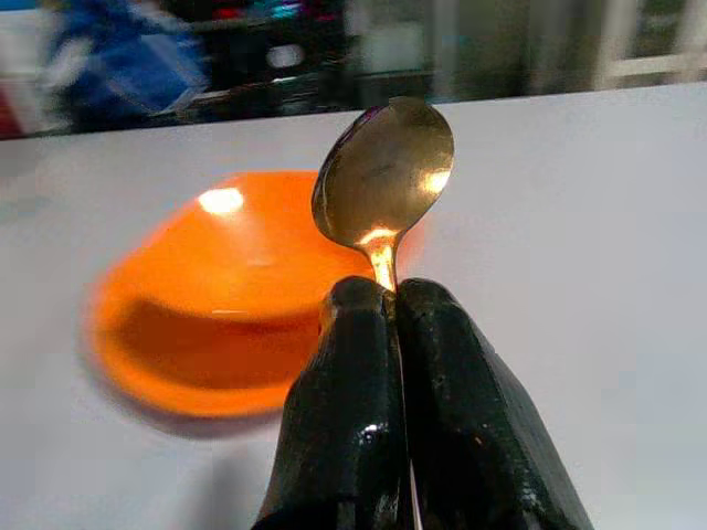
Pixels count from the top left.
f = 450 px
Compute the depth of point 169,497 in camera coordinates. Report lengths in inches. 8in.
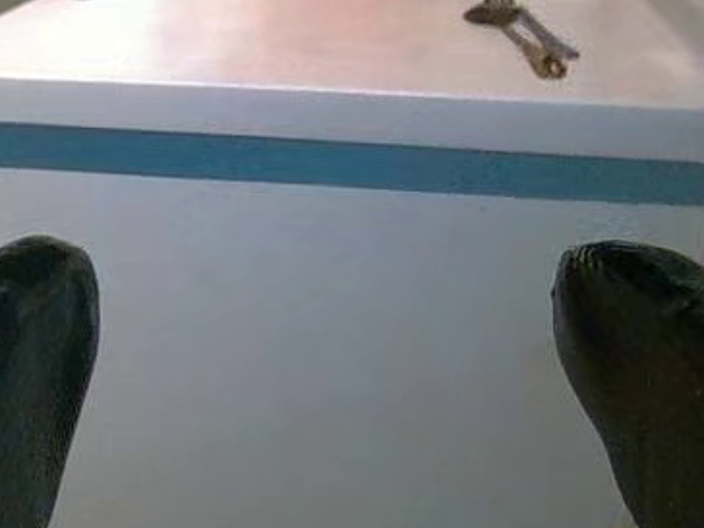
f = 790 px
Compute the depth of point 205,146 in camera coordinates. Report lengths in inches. 21in.
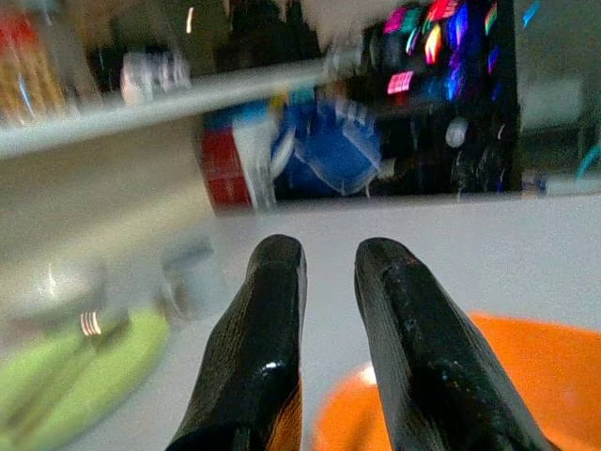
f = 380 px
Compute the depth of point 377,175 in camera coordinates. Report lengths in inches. 34in.
